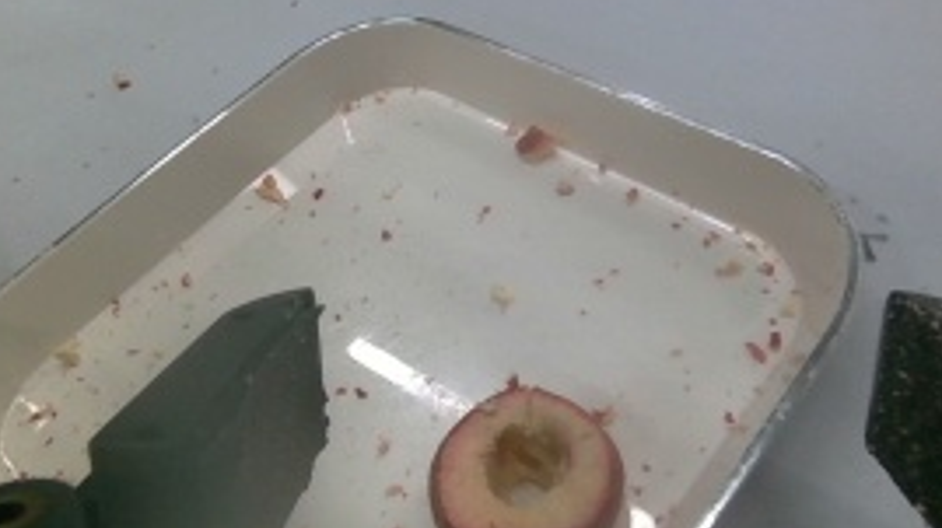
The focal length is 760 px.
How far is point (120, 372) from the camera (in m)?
0.167
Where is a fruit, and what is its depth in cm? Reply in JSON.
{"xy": [527, 466], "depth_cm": 12.0}
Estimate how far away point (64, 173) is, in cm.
21.8
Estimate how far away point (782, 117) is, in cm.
17.8
